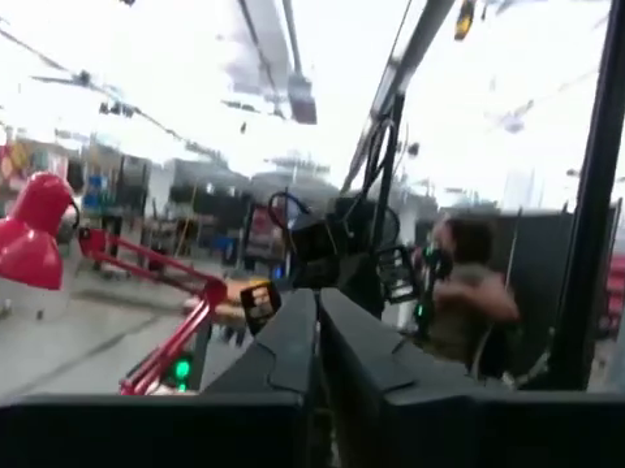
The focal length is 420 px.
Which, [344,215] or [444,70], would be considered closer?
[344,215]

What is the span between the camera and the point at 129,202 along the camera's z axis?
4998mm

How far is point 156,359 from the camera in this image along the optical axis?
26.58 inches

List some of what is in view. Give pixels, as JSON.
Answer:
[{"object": "person", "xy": [466, 293]}]

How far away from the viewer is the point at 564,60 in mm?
3974

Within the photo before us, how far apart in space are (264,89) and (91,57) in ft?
6.75

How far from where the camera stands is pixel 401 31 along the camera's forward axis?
3.98 meters

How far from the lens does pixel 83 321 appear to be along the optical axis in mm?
4012

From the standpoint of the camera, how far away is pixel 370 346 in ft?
0.24

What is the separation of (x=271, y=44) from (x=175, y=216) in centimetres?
227.6

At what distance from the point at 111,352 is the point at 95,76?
10.900 ft

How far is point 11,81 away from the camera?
14.456ft

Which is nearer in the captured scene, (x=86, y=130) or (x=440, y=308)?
(x=440, y=308)

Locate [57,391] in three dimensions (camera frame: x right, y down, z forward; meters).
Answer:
(-1.631, 1.015, 2.553)

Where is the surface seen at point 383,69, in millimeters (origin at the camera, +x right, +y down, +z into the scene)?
(712, -1674, 4354)

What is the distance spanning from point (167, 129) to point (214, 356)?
4.09m

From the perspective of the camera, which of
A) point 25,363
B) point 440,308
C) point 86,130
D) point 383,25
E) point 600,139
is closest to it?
point 600,139

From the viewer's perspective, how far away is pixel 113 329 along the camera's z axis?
3.96 metres
